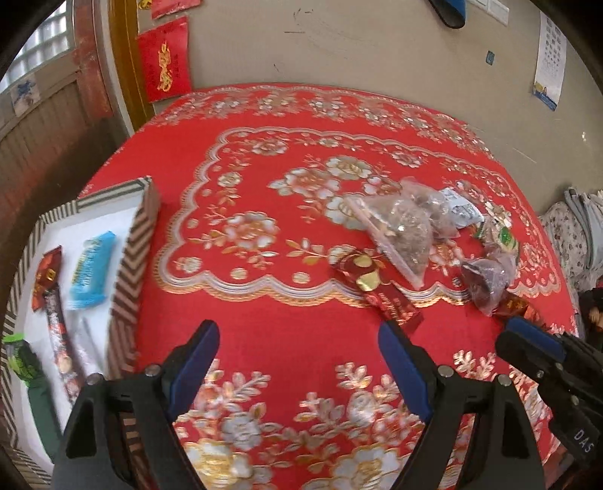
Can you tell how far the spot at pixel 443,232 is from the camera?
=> 7.8 in
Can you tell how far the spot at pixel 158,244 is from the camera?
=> 7.6 in
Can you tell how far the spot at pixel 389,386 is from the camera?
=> 5.5 in
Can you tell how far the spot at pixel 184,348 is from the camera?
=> 3.2 in
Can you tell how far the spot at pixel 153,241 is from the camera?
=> 7.7 in
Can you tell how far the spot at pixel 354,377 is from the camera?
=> 5.6 in
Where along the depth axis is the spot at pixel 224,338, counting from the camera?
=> 6.0 in
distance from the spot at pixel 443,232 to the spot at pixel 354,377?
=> 6.4 in
